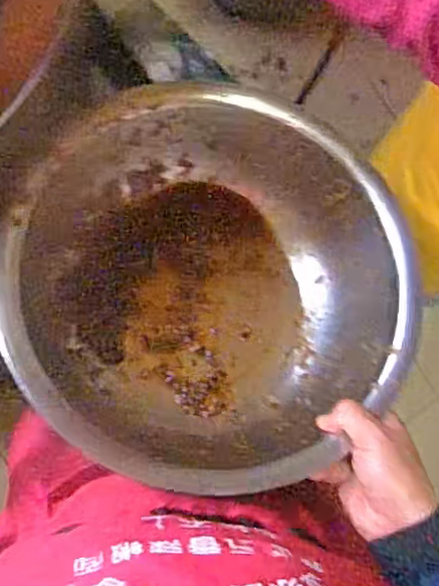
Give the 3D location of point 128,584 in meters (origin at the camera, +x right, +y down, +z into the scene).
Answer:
(-0.047, 0.149, 0.321)

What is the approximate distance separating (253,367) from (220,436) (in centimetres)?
7.0

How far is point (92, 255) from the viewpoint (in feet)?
1.881

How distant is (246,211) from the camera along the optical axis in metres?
0.610

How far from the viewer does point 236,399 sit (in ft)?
1.855

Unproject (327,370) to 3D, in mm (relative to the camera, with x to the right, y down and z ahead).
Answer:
(98, 70, 570)

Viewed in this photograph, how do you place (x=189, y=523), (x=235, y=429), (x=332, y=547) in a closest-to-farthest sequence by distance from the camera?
(x=189, y=523)
(x=332, y=547)
(x=235, y=429)

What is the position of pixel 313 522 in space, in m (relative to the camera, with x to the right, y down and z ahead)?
(0.068, 0.165, 0.455)

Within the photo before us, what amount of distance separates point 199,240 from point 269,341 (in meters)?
0.117

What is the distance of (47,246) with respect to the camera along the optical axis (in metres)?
0.552

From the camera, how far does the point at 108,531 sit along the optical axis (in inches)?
15.22

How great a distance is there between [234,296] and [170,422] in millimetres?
134

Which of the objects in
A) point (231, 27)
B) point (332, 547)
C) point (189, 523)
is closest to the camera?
point (189, 523)

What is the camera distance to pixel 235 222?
61.0 cm

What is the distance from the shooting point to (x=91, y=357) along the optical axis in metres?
0.551

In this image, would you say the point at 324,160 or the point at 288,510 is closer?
the point at 288,510

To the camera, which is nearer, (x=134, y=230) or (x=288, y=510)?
(x=288, y=510)

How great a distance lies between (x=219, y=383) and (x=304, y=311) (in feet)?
0.361

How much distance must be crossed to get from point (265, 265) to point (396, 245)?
0.127 meters

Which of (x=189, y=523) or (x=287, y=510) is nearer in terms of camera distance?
(x=189, y=523)

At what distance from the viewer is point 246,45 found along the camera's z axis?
146.4 centimetres

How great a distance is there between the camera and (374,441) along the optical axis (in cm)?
45.8

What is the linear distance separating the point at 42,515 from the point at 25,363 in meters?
0.114
